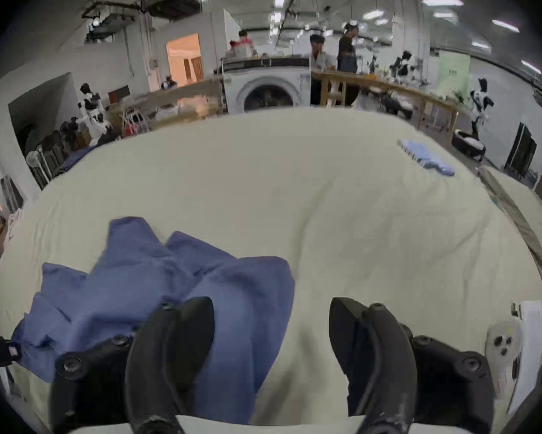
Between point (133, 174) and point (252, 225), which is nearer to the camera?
point (252, 225)

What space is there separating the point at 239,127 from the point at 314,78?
0.94 m

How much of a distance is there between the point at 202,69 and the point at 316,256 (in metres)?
6.72

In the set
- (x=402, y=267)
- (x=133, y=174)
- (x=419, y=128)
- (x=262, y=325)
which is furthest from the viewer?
(x=419, y=128)

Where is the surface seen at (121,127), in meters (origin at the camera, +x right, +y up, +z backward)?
(-3.490, 2.094, -2.973)

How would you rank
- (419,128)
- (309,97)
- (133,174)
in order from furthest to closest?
1. (419,128)
2. (309,97)
3. (133,174)

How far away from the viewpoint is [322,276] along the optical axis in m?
0.19

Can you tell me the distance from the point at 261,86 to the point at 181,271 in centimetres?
130.5

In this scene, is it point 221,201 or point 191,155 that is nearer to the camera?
point 221,201

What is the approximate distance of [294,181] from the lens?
31.5 cm

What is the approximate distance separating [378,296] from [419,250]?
105 mm

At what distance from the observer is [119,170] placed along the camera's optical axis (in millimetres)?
436

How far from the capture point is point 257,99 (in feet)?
3.73

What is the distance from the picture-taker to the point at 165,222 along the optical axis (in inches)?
10.38

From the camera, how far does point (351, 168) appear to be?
340mm

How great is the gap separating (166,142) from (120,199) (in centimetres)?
31.4

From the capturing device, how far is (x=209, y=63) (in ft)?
13.78

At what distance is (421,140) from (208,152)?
28.86 inches

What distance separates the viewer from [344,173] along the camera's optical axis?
0.33 metres

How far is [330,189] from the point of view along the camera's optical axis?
29.4 cm

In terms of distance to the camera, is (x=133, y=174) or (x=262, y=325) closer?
(x=262, y=325)

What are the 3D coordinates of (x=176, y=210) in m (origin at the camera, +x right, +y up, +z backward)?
(-0.159, 0.011, -0.283)

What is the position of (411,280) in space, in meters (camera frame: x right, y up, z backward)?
(0.172, -0.078, -0.172)
